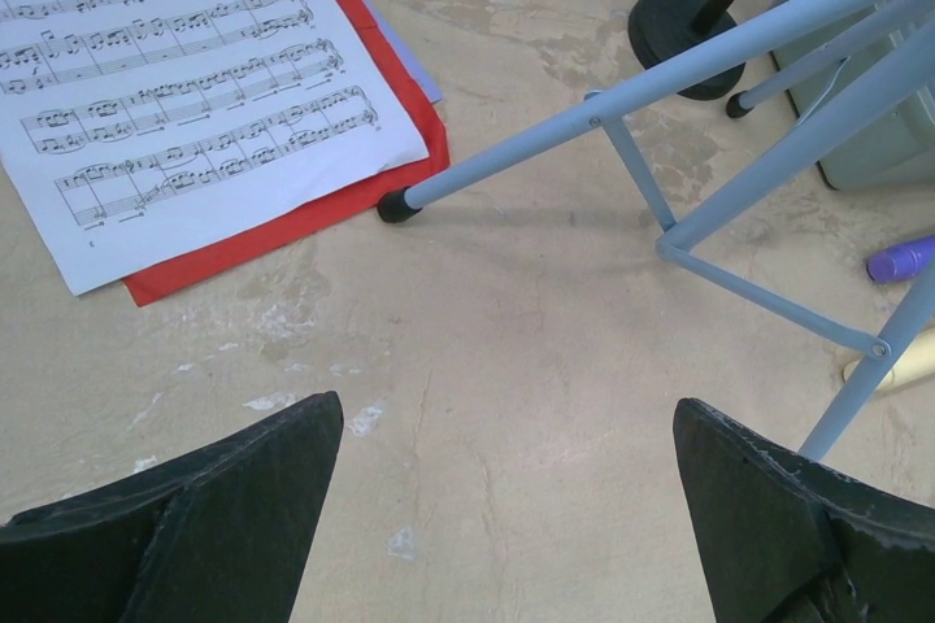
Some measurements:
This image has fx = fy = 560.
Q1. Lateral offset direction of the red folder relative to the TCP: left or right?
A1. left

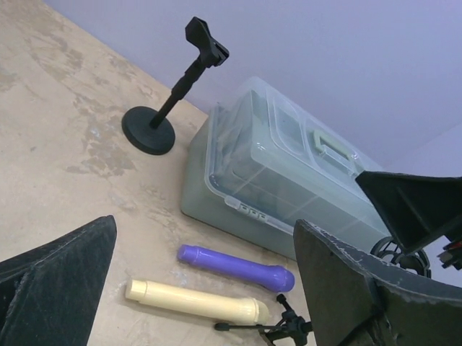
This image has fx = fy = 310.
Q2. Lateral offset direction of the cream plastic microphone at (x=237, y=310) relative to the TCP: left or right?
A2. right

